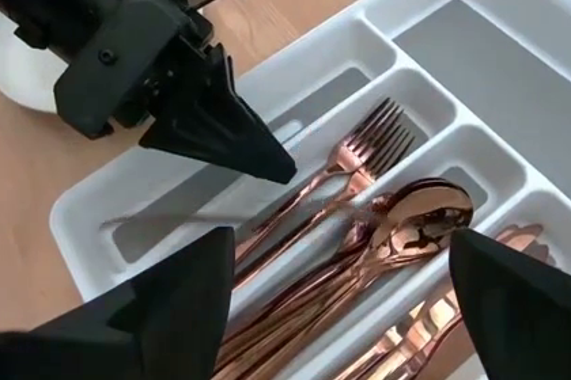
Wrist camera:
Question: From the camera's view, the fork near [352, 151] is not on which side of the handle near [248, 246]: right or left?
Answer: left

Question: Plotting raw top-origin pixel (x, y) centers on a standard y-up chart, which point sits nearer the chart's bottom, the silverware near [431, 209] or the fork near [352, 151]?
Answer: the fork

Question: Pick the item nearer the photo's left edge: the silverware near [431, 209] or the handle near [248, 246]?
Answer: the handle

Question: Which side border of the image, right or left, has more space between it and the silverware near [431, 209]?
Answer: left

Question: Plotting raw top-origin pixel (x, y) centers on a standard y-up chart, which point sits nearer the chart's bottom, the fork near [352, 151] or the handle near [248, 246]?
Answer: the fork

